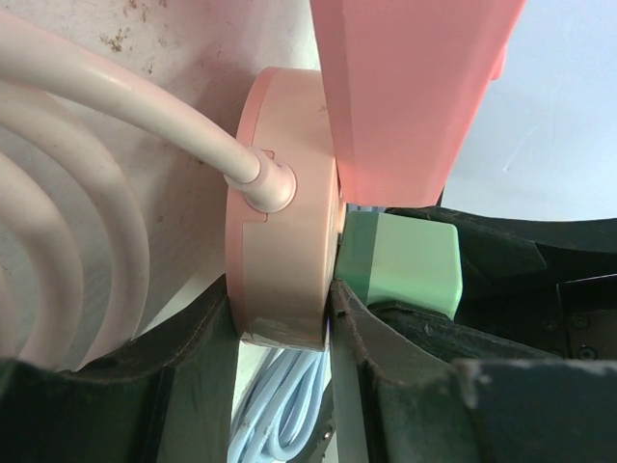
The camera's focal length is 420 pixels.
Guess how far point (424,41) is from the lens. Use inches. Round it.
~3 inches

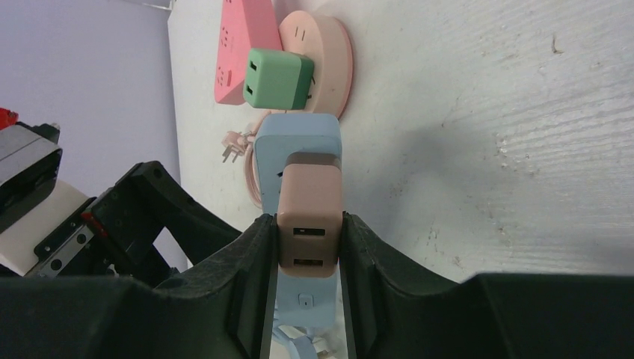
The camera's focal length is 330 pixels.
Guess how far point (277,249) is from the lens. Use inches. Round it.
~5 inches

